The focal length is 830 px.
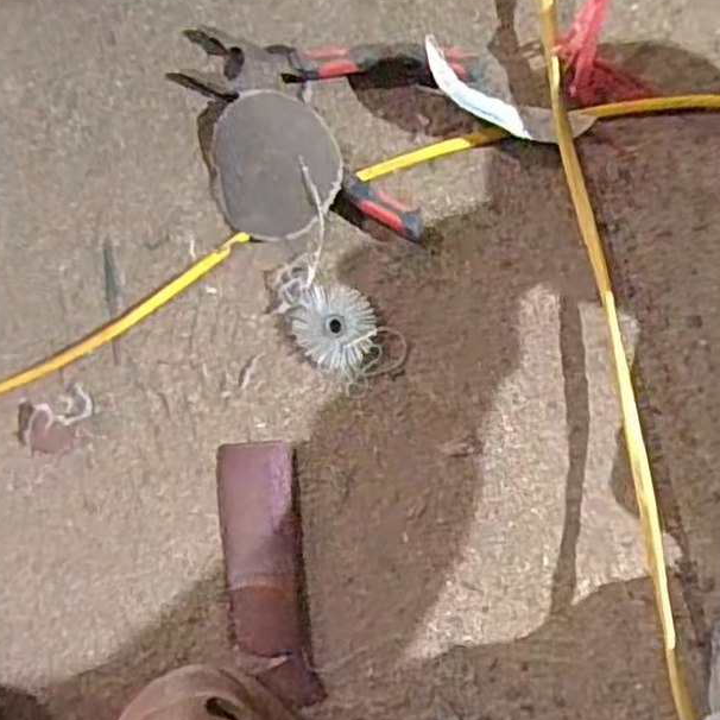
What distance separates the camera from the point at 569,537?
1.631 ft

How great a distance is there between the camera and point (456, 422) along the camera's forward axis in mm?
508

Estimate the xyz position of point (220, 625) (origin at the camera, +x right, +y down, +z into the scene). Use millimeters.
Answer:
(-86, 163, 511)

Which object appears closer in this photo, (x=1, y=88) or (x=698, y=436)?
(x=698, y=436)

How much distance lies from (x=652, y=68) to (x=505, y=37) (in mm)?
90

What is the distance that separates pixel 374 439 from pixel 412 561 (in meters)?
0.079

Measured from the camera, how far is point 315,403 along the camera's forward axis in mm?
514

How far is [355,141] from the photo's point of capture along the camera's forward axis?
51.5cm

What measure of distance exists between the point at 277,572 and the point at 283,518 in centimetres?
3.3

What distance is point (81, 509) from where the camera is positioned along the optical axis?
0.526m

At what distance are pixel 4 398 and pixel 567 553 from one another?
0.363 m

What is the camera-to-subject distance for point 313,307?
19.86 inches

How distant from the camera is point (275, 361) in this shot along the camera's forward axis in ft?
1.698

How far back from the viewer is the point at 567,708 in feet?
1.627

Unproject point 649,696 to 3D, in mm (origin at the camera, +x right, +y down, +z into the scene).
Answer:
(174, 202, 488)

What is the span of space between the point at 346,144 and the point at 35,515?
0.302 metres

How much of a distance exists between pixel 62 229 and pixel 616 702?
45.0cm

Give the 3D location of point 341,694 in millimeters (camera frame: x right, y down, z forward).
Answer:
(-11, 205, 505)

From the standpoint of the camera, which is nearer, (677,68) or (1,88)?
(677,68)

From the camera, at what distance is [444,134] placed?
0.510 metres
